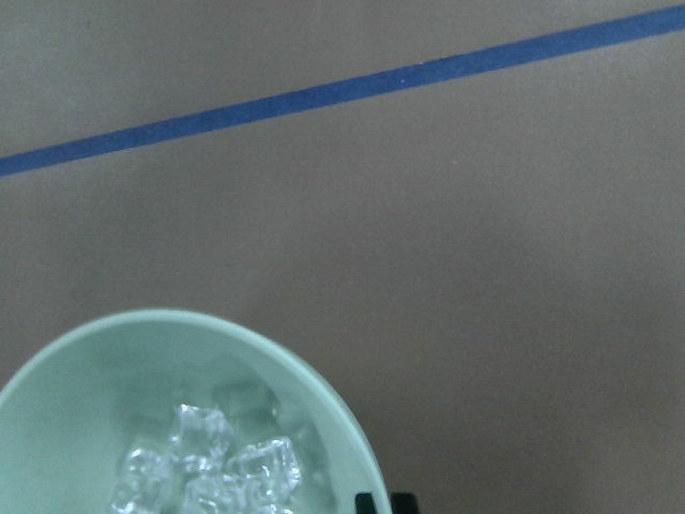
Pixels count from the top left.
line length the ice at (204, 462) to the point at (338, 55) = 17.9 cm.
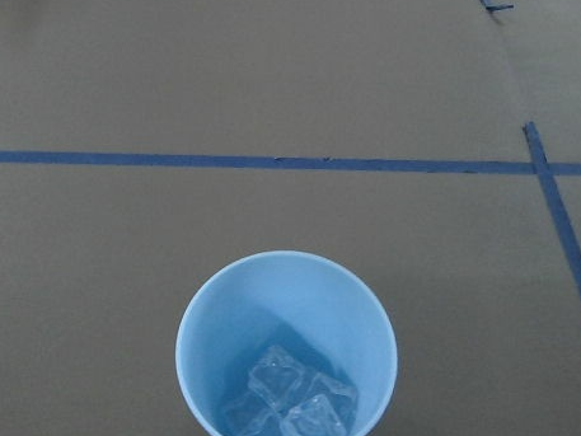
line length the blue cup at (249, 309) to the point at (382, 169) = 15.8 cm.
